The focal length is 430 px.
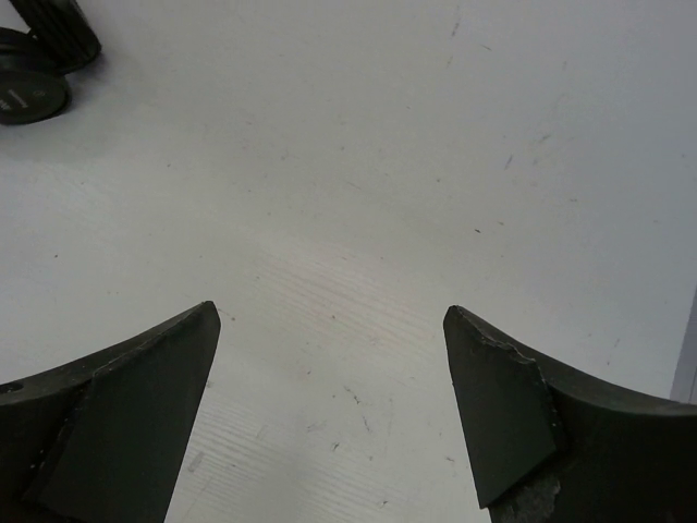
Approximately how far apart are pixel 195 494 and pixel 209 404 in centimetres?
5.8

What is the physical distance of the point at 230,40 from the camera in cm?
35.3

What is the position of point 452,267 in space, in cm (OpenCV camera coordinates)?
(8.1, 0.0, 33.3)

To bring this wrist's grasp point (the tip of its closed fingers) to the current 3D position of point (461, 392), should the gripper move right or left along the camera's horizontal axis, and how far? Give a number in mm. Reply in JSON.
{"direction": "right", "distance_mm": 41}

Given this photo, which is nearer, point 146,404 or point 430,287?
point 146,404

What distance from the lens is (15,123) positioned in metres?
0.32

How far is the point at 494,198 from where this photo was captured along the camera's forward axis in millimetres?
349

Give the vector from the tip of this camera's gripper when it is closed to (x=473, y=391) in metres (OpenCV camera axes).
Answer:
(0.041, 0.018, -0.031)

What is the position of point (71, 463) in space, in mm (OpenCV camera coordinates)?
(-47, 33, 71)

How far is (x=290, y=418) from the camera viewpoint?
29.8 cm

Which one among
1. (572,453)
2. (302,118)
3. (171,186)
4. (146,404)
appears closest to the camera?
(572,453)

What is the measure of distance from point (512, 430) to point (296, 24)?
1.226ft

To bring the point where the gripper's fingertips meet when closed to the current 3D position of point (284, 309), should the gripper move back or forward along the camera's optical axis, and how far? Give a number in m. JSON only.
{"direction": "forward", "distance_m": 0.164}

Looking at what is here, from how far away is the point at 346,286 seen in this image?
322 millimetres

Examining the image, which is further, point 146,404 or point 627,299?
point 627,299

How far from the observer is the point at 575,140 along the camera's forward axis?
1.209 ft

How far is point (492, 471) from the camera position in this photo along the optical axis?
0.338ft

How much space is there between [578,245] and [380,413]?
21.1 cm

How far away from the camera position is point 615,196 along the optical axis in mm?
361

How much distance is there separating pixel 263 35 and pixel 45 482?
0.37 meters

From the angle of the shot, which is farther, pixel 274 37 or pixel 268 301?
pixel 274 37

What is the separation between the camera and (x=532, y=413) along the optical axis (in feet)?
0.27

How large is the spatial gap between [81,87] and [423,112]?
0.28 m

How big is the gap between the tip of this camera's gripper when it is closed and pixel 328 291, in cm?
17.0

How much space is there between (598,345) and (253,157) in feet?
1.01

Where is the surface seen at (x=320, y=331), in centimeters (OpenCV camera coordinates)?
(-2.1, 4.7, 31.3)

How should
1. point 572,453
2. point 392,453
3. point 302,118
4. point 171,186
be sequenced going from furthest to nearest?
point 302,118
point 171,186
point 392,453
point 572,453
